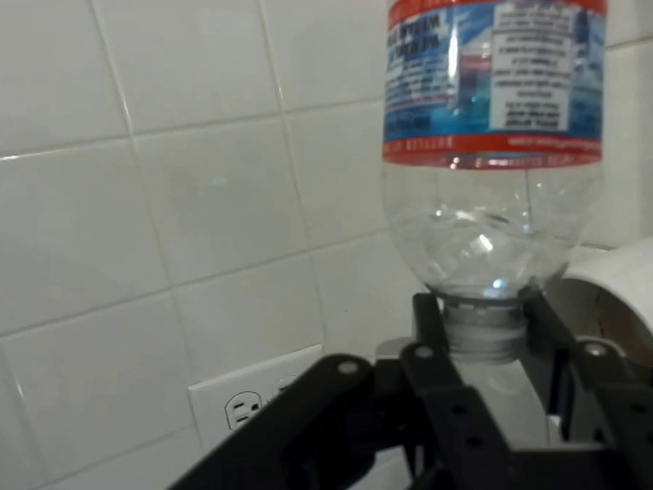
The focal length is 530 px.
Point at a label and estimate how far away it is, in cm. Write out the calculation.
Pixel: (494, 74)
Endpoints: (386, 84), (602, 84)
Size in the image = 602 - 386 = 216 px
Actual size ≈ 5.8 cm
Distance = focal length * actual size / size in the image = 530 * 5.8 / 216 = 14.2 cm
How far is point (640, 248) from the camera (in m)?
0.223
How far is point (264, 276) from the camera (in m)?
0.409
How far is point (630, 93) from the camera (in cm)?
27.2
